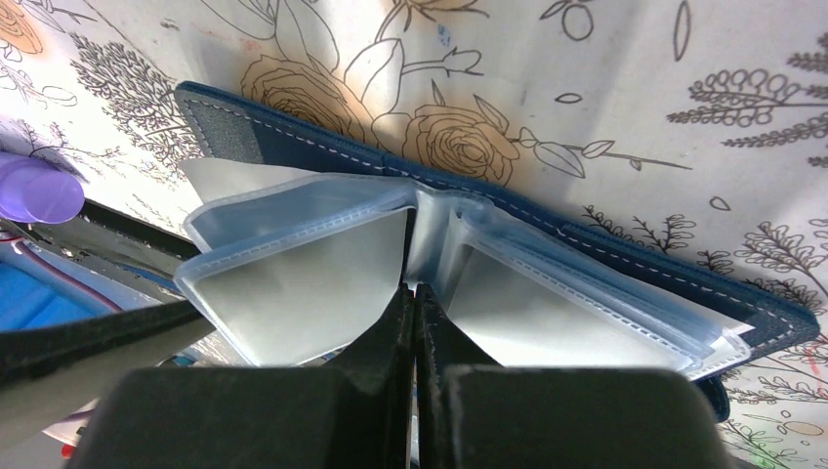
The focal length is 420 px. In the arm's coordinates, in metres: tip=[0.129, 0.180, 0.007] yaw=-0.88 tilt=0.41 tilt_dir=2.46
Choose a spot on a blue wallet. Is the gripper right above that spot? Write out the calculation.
Blue wallet: at (245, 132)
Where the gripper would land: (420, 281)
Offset right in the picture: about -0.049 m
Offset up in the picture: about 0.057 m
Picture right, in the arm's axes = (cos(yaw), sin(yaw)) = (cos(-0.88), sin(-0.88)) = (0.637, -0.771)
Picture up, in the arm's axes = (-sin(yaw), cos(yaw)) = (0.771, 0.637)
Move = offset right * picture right + offset up * picture up = -0.049 * (0.637, -0.771) + 0.057 * (0.771, 0.637) = (0.013, 0.074) m
Target = tip + move = (0.129, 0.180) + (0.013, 0.074) = (0.142, 0.254) m
Length of the move = sqrt(0.013^2 + 0.074^2) = 0.075 m
Lined up (within 0.02 m)? 0.075 >= 0.02, so no
